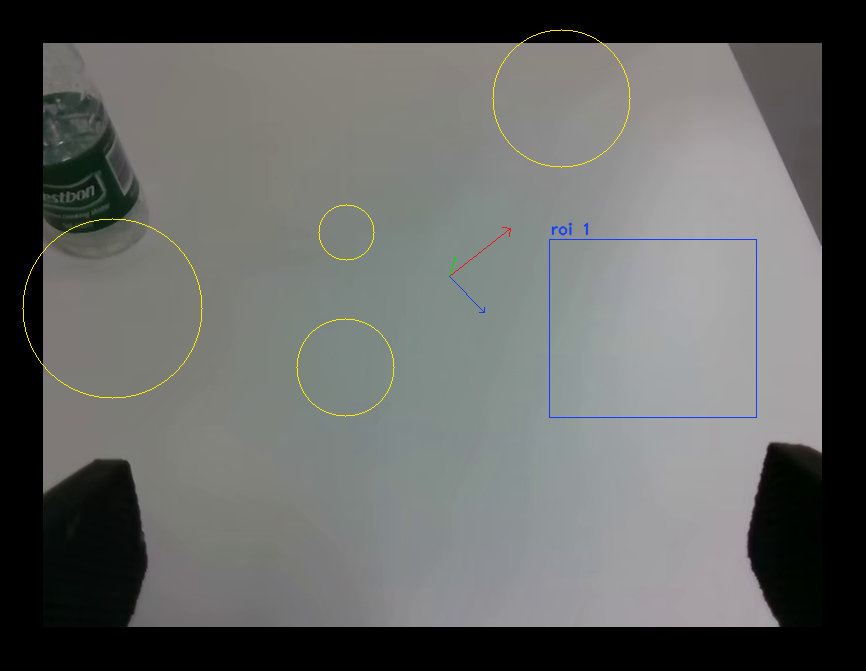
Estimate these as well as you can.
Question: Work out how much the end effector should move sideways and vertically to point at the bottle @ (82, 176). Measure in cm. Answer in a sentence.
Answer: Lining up the fingers on the bottle @ (82, 176) means moving them 16.4 centimetres left and 1.3 centimetres up.

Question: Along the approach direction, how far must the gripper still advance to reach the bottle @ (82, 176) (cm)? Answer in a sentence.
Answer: The forward distance from the fingertips along the gripper's axis to the bottle @ (82, 176) is 24.7 centimetres.

